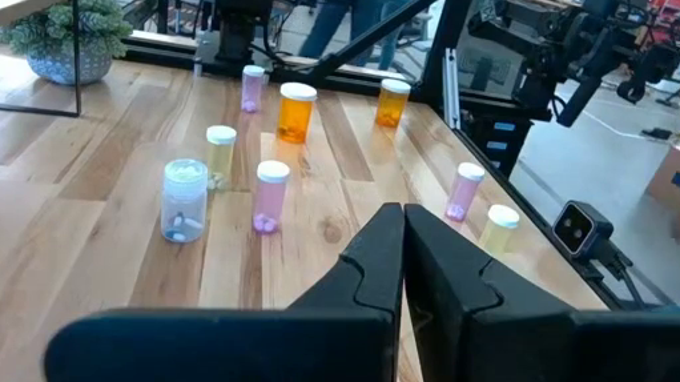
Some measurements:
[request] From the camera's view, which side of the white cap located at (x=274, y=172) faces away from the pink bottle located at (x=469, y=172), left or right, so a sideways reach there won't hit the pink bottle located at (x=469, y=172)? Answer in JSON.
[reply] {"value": "left"}
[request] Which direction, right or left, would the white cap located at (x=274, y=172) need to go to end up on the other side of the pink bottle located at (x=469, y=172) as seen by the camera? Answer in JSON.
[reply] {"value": "right"}
